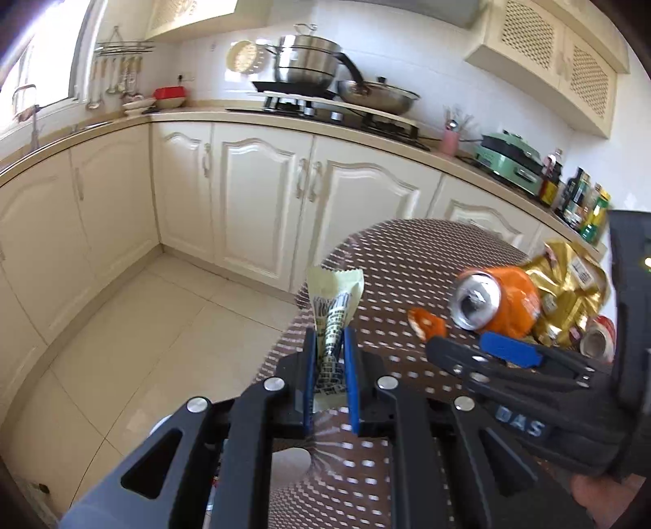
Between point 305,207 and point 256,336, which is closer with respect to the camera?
point 305,207

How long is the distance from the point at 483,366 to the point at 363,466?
8.6 cm

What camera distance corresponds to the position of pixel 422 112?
3.194 ft

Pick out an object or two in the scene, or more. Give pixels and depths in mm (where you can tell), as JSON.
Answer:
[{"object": "pale yellow snack wrapper", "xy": [336, 301], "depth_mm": 128}, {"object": "small can", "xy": [598, 338]}]

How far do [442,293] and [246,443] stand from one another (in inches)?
9.37

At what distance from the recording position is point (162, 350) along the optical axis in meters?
0.798

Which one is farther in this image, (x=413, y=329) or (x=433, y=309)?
(x=433, y=309)

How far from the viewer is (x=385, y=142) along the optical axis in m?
0.641

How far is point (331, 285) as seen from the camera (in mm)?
134

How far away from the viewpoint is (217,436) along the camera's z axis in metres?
0.061

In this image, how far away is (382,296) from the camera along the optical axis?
0.220 metres

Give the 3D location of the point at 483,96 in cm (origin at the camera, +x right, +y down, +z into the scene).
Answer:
(76.0, -86.1, 81.9)

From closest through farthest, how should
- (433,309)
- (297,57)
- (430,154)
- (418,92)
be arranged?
(433,309)
(430,154)
(297,57)
(418,92)

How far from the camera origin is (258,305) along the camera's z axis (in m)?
1.104

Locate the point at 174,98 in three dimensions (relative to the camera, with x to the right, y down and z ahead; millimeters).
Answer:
(-964, -1090, 1067)

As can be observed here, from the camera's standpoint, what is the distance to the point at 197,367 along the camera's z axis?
79.4cm

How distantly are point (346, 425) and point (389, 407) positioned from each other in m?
0.079

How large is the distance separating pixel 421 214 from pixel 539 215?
432 mm
